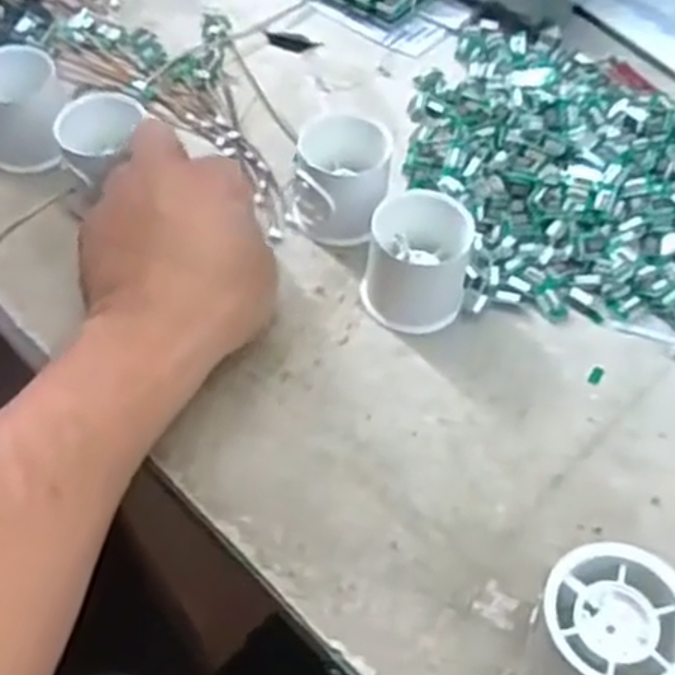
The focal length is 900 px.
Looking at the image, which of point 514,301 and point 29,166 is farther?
point 29,166

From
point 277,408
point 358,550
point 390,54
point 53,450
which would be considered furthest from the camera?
point 390,54

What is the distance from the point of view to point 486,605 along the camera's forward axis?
1.289 feet

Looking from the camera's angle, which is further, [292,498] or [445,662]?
[292,498]

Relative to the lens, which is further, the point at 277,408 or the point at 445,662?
the point at 277,408

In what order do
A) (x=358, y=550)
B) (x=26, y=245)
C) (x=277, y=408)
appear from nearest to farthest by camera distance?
(x=358, y=550) → (x=277, y=408) → (x=26, y=245)

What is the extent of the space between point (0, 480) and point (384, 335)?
21.2 centimetres

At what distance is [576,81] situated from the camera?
1.879 feet

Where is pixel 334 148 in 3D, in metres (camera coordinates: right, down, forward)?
(-0.002, -0.103, 0.491)

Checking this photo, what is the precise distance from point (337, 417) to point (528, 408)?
3.72 inches

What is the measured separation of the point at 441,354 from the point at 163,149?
0.573ft

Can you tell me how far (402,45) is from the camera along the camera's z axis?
61.5cm

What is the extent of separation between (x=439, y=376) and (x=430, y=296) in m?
0.041

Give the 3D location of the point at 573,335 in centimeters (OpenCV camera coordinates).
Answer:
(12.3, -0.1, 47.8)

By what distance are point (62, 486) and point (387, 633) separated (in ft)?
0.490

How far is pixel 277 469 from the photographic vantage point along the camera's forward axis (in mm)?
428

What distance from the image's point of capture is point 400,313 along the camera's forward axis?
0.471 m

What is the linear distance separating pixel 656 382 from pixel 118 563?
2.341ft

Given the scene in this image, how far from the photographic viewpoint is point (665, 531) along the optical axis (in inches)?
16.37

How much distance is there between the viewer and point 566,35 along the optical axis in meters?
0.625

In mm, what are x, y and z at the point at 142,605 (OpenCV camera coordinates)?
(-220, 301, 1010)

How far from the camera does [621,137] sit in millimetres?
539

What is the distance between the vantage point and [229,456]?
0.432m
